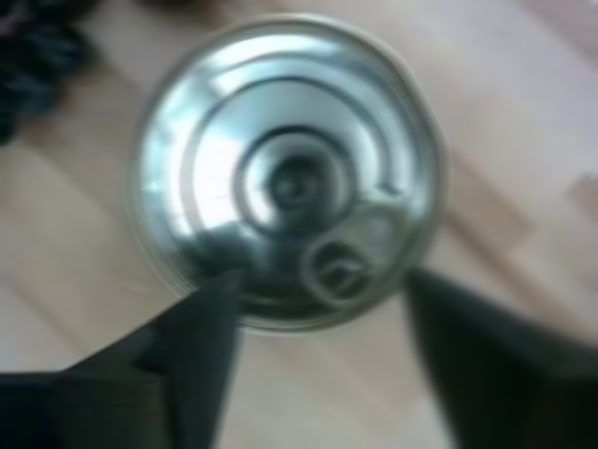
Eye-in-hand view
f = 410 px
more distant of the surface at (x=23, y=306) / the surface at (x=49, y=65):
surface at (x=23, y=306)
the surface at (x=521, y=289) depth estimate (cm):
16
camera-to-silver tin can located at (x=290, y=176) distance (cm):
14
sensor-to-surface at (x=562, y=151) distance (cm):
15
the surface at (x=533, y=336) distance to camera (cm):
7
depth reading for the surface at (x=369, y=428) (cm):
16
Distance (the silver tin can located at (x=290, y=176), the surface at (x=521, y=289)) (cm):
10
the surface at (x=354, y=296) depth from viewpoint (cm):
12
